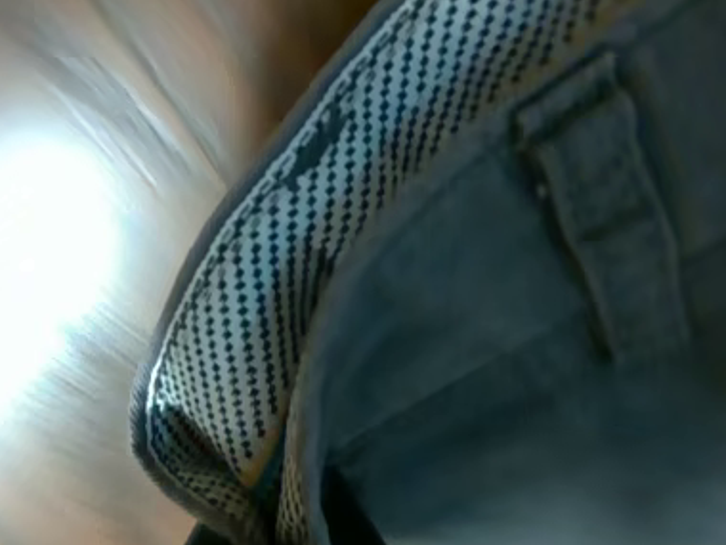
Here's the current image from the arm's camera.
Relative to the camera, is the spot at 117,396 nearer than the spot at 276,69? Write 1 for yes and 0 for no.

0

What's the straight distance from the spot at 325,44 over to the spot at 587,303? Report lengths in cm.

Approx. 5.3 cm

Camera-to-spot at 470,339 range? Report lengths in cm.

Approx. 9.6 cm

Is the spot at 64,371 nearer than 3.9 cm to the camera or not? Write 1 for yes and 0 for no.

0

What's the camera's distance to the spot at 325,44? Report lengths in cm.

Approx. 8.1 cm

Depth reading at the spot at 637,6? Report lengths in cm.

Approx. 7.9 cm

